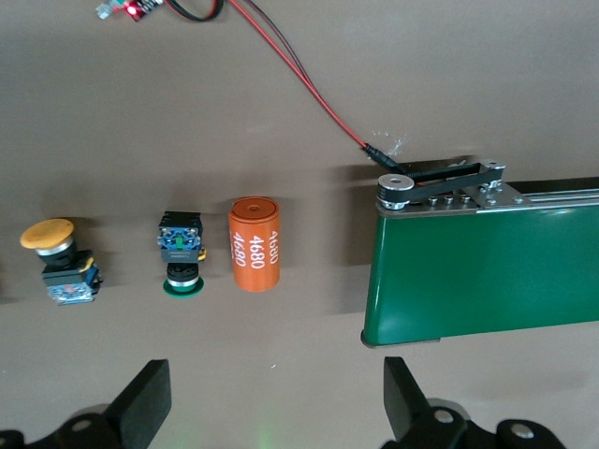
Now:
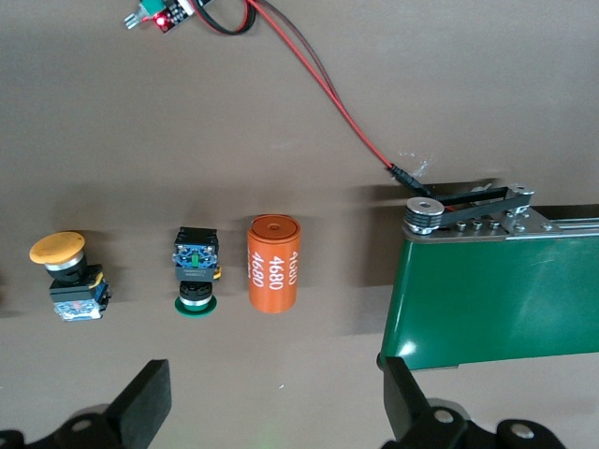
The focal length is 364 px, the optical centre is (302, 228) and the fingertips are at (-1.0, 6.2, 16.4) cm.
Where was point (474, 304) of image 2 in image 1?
[452, 277]
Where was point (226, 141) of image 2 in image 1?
[203, 126]
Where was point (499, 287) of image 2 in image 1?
[475, 260]
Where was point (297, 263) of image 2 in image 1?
[277, 243]
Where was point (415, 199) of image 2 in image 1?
[386, 176]
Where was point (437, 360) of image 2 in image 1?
[418, 334]
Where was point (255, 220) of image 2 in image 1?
[235, 202]
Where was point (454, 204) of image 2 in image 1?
[427, 180]
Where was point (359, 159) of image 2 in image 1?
[334, 140]
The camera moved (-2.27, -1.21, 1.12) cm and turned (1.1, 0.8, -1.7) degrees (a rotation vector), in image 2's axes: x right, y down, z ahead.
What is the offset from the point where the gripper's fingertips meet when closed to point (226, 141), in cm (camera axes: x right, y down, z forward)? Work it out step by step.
Same point in image 1: (203, 126)
Lens distortion: small
With the camera's turn undone = (203, 126) rotated by (-1.1, -0.8, 1.7) degrees = (201, 130)
Shift in x = 201 - 226 = -25 px
Pixels from centre = 201 - 302 = -101 px
Depth = (focal length * move right - pixels from centre * move ahead) / shift = (364 * (-2.27) - (-101) * 1.12) / (-25) = (-826.28 - (-113.12)) / (-25) = -713.16 / (-25) = 28.5 cm
Right of the camera = (x - centre x) * depth / focal length = (226 - 302) * 28.5 / 364 = -6.0 cm
Down from the camera = (y - centre y) * depth / focal length = (141 - 228) * 28.5 / 364 = -6.8 cm
Offset = (right, down, depth) - fingertips = (-6.0, -6.8, 28.5) - (-1.0, 6.2, 16.4) = (-5.0, -13.0, 12.1) cm
Between the fingers? no
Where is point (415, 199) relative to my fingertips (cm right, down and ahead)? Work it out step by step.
Same point in image 1: (386, 176)
Lens distortion: small
With the camera's turn undone = (386, 176) rotated by (-1.1, -0.8, 1.7) degrees = (382, 186)
Shift in x = 382 - 415 = -33 px
Pixels from centre = 382 - 302 = 80 px
Depth = (focal length * move right - pixels from centre * move ahead) / shift = (364 * (-2.27) - 80 * 1.12) / (-33) = (-826.28 - 89.6) / (-33) = -915.88 / (-33) = 27.8 cm
Right of the camera = (x - centre x) * depth / focal length = (415 - 302) * 27.8 / 364 = 8.6 cm
Down from the camera = (y - centre y) * depth / focal length = (199 - 228) * 27.8 / 364 = -2.2 cm
Offset = (right, down, depth) - fingertips = (8.6, -2.2, 27.8) - (-1.0, 6.2, 16.4) = (9.6, -8.4, 11.4) cm
Between the fingers? no
